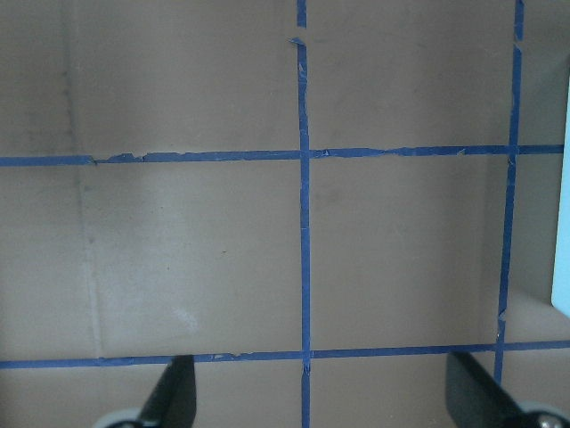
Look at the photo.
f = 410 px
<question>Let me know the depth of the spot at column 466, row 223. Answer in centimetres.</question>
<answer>48.3 centimetres</answer>
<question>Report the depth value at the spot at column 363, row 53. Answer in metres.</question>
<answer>0.449 metres</answer>
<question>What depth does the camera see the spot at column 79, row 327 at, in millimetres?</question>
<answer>487 millimetres</answer>
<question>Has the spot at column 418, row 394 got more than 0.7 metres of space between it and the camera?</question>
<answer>no</answer>
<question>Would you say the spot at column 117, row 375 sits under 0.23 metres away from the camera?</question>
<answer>no</answer>
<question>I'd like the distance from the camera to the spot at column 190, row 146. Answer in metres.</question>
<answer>0.458 metres</answer>
